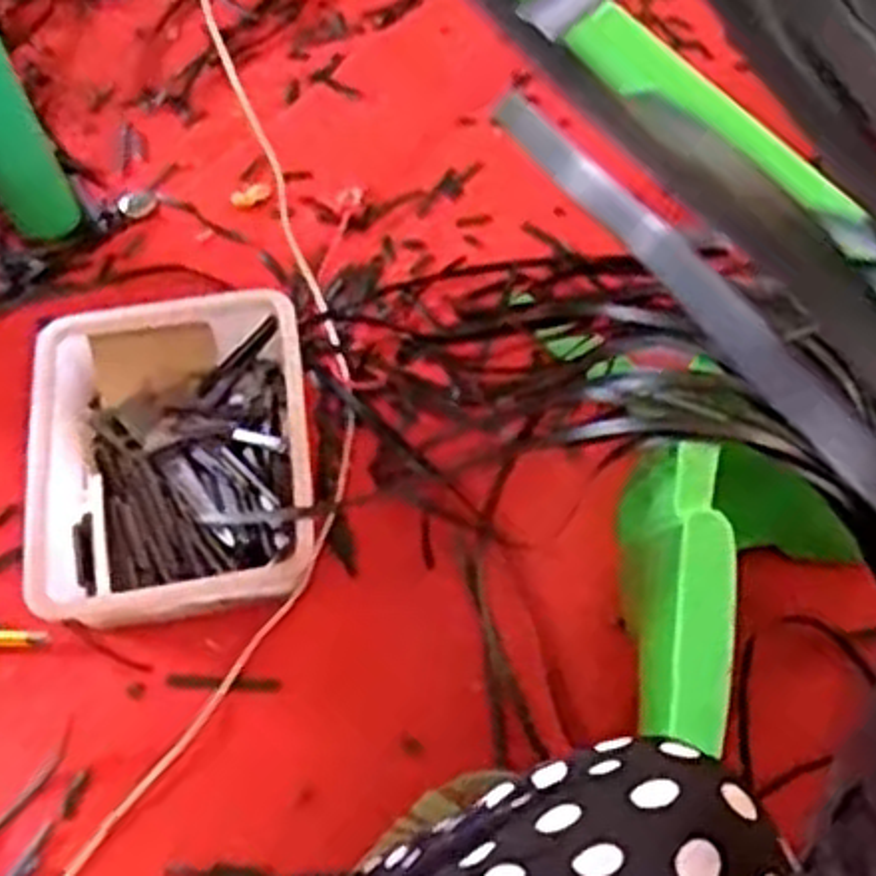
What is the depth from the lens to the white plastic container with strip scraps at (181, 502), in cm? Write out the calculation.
Edges: (173, 299), (173, 619)
Real size across the line of sight ≈ 25.6 cm
Apparent size = 619 - 299 = 320 px
Focal length ≈ 1230 px
Depth = focal length · real size / apparent size = 1230 · 25.6 / 320 = 98.4 cm
